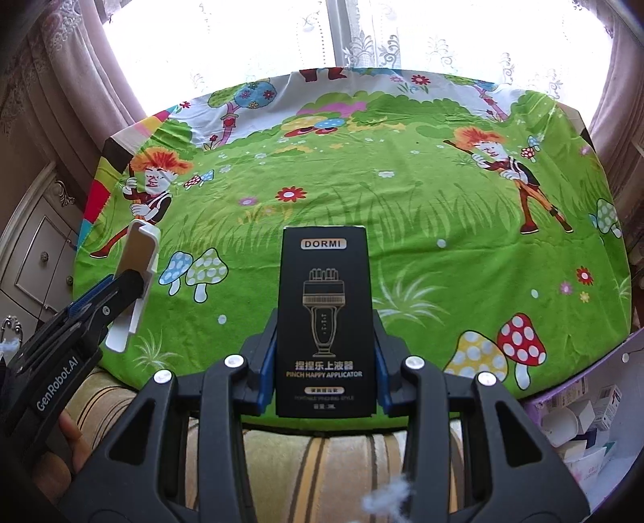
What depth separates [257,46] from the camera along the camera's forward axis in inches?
18.41

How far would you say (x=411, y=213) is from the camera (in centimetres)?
26.7

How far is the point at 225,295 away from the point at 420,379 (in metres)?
0.219

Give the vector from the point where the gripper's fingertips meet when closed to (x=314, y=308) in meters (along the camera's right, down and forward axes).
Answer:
(-0.005, -0.013, -0.034)

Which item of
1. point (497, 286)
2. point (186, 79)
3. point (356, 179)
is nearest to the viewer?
point (497, 286)

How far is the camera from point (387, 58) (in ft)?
1.503

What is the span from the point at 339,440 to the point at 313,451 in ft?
0.074

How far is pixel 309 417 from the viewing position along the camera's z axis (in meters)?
0.074

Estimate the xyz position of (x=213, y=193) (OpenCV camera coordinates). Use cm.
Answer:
(-17.1, -8.6, 34.3)

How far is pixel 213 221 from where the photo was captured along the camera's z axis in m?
0.306

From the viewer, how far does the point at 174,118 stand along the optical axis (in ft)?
1.444

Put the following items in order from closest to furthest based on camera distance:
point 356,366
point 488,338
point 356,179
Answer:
1. point 356,366
2. point 488,338
3. point 356,179

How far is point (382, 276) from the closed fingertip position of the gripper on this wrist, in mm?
112

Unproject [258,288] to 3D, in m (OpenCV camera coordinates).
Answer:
(-0.067, 0.038, 0.239)

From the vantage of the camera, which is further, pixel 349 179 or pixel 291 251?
pixel 349 179

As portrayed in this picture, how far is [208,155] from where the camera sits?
1.407 feet

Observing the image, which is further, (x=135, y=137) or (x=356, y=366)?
(x=135, y=137)

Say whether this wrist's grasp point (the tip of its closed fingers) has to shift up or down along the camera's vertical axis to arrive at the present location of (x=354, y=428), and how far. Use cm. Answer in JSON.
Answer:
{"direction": "down", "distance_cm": 10.4}

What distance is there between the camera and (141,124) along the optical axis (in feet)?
1.188

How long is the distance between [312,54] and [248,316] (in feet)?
2.139

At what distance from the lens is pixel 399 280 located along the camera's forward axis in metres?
0.223

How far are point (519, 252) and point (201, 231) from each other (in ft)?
1.282

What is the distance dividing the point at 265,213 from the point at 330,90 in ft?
1.210

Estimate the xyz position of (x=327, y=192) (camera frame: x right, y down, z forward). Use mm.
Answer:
(2, -72, 305)

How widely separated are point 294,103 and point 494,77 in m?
0.557

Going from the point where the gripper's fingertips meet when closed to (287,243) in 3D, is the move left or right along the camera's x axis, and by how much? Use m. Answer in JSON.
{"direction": "left", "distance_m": 0.018}

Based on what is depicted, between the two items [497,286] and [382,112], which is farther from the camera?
[382,112]
